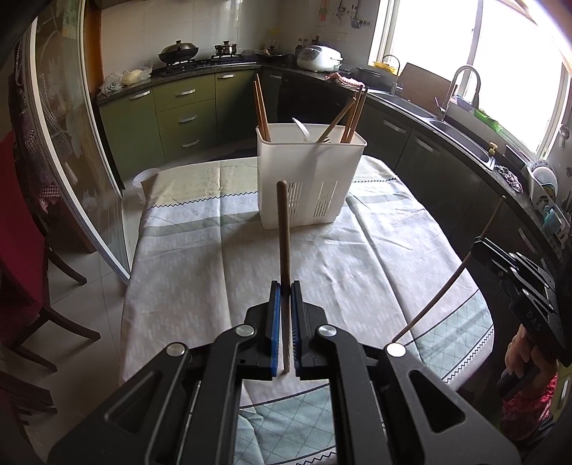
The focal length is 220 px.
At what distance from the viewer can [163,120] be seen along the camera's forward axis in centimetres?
126.1

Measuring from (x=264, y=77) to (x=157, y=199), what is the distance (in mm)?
1569

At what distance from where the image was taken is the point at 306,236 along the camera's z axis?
357 mm

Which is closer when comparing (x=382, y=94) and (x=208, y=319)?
(x=208, y=319)

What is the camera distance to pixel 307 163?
26.9 centimetres

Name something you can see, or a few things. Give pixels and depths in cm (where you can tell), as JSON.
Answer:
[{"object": "black pot", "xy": [178, 52]}, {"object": "table", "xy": [200, 250], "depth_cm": 32.0}, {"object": "white slotted utensil bin", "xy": [310, 179], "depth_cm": 29.1}, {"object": "pale checked cloth", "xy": [393, 258], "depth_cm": 34.3}, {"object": "white spoon", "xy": [302, 129], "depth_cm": 26.8}, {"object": "dark brown chopstick", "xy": [283, 229]}]

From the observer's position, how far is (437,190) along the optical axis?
0.79 m

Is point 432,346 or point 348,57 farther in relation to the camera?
point 348,57

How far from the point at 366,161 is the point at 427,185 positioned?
0.50m

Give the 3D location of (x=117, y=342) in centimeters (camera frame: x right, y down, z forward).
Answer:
(-82.1, 53.3, 75.3)

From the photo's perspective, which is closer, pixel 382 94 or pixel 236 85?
pixel 382 94

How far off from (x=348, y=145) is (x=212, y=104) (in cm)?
158.4

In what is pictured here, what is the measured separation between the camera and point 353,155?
27.3 centimetres

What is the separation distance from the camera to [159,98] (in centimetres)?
112.3

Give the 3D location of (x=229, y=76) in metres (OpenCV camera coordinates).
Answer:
(-0.410, -1.180, 1.304)

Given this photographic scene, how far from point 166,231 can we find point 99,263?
1.18 m

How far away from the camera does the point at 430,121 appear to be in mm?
817

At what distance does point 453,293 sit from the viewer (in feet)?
0.99
